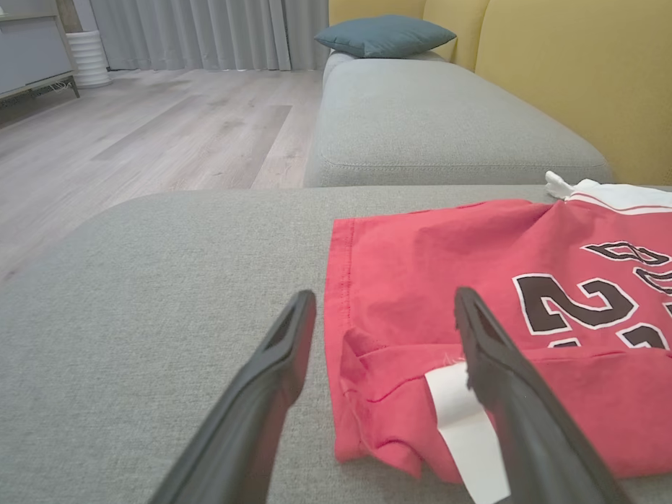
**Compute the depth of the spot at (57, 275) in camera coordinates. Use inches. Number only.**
12.3

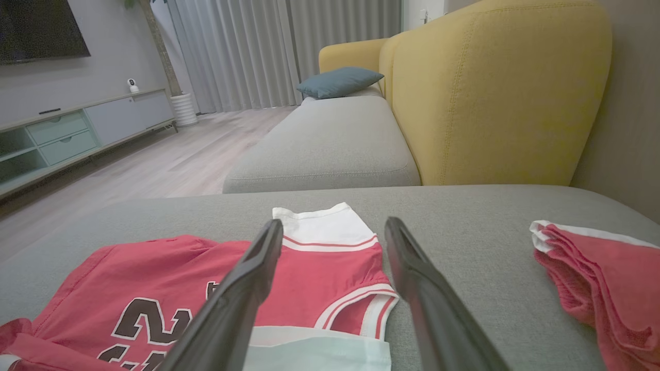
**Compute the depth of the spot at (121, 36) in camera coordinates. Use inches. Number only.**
99.9

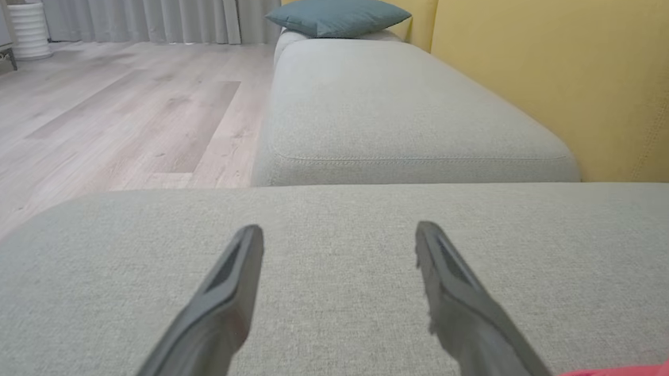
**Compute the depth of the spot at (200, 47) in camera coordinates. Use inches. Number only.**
131.0

